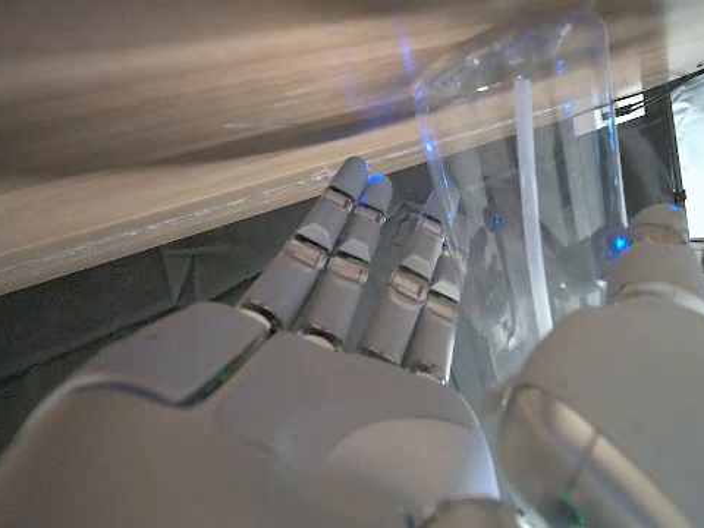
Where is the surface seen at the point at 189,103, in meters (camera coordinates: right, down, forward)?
(-0.041, -0.038, 0.093)

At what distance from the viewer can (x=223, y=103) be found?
99mm

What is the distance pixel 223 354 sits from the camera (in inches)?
2.78

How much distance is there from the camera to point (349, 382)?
2.68 inches

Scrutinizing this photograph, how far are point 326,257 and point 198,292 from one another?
496 mm

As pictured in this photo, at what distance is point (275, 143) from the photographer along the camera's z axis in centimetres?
15.6

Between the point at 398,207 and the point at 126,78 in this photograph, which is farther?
the point at 398,207

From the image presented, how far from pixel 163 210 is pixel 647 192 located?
1.248 meters

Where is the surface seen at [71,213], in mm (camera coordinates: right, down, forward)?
(-131, -22, 176)

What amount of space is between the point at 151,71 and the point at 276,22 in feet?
0.089

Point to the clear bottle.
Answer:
(524,175)

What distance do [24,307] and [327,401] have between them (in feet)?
2.057

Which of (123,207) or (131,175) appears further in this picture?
(123,207)

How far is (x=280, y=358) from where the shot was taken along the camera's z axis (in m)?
0.070

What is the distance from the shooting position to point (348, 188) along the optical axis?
0.435ft

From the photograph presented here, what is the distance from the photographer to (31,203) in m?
0.140

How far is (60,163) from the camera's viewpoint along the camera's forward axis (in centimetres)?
10.9

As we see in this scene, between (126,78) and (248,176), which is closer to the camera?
(126,78)
